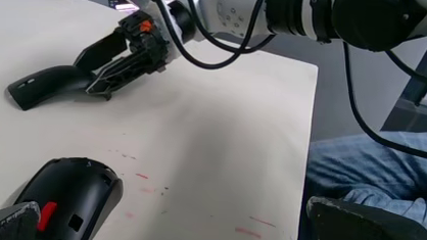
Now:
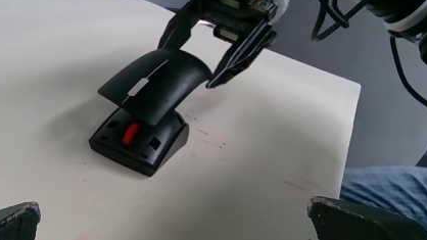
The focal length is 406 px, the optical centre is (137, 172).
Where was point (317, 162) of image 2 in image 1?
[272, 189]
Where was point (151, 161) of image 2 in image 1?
out of view
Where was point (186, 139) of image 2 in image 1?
[119, 195]
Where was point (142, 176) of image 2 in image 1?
out of view
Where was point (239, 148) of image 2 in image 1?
[183, 191]
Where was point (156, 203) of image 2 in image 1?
out of view
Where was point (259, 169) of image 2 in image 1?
[207, 216]
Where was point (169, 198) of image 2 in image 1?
out of view
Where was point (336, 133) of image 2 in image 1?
[293, 140]
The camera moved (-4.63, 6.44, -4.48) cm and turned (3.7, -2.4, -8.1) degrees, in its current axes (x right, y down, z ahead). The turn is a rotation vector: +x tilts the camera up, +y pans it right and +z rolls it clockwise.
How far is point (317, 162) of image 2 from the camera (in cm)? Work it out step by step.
Same point in image 1: (272, 189)
Lens distortion: small
Without the rotation = (272, 189) rotated by (-3.7, 2.4, 8.1) degrees = (286, 236)
Parallax in y = 236 - 162 = 74 px
Pixels from centre = 236 - 172 = 64 px
Depth = (focal length * move down - pixels from centre * move ahead) / parallax = (406 * 6.44 - 64 * (-4.48)) / 74 = (2614.64 - (-286.72)) / 74 = 2901.36 / 74 = 39.2 cm
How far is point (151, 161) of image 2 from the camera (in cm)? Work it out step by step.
Same point in image 1: out of view, so can't triangulate
Depth: about 28.9 cm
